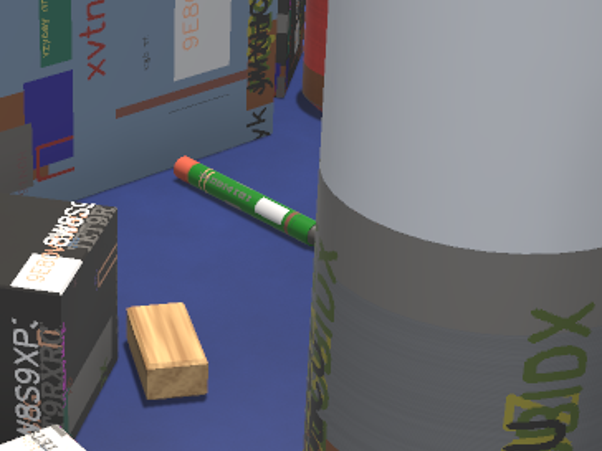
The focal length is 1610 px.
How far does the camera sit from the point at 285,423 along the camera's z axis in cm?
58.0

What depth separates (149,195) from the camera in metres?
0.74

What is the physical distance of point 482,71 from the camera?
353 millimetres

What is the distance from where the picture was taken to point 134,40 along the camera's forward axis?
2.355ft

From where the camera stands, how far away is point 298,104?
2.757 ft

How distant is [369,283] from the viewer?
390mm

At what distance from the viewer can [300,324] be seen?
0.64 metres
